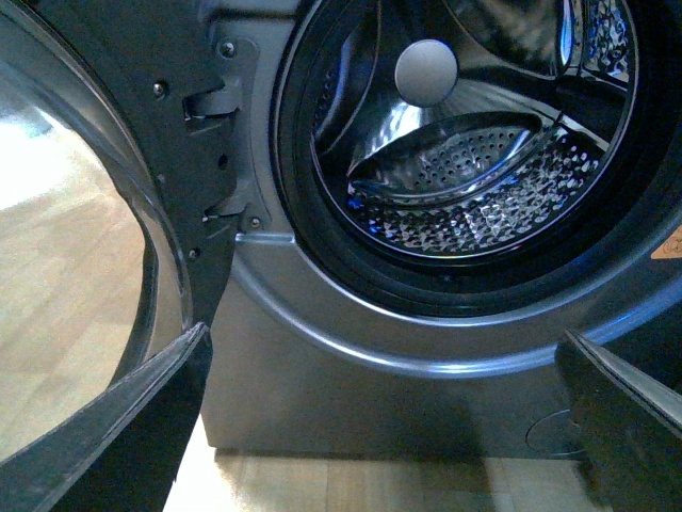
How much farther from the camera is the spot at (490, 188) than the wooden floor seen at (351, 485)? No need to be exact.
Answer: 164 mm
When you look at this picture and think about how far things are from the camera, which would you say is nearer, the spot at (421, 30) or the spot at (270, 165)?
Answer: The spot at (270, 165)
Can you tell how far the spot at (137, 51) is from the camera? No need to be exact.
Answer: 230 mm
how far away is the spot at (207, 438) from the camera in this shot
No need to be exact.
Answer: 594 mm
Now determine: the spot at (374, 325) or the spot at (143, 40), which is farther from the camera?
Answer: The spot at (374, 325)
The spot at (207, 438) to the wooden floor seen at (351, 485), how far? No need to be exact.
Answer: 212 mm
